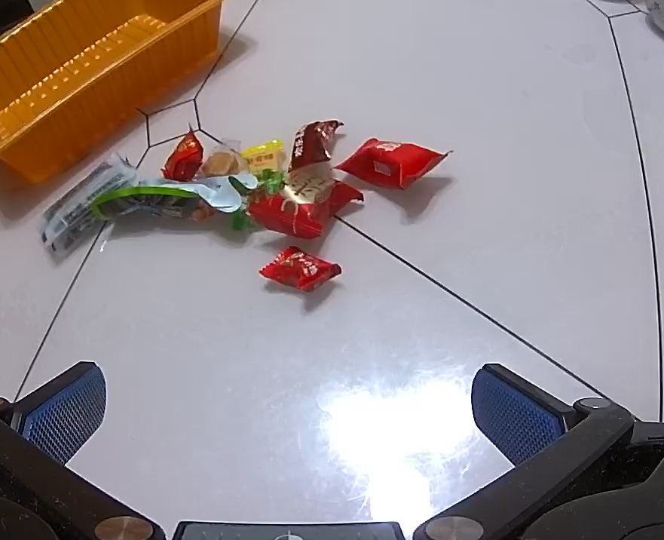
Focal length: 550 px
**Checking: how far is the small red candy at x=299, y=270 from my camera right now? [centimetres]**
32.9 centimetres

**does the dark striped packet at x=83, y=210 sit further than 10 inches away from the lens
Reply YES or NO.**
YES

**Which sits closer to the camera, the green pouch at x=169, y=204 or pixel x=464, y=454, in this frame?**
pixel x=464, y=454

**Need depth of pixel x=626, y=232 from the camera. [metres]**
0.331 metres

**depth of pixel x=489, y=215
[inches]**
14.0 inches

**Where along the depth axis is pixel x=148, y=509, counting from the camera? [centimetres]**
27.7 centimetres

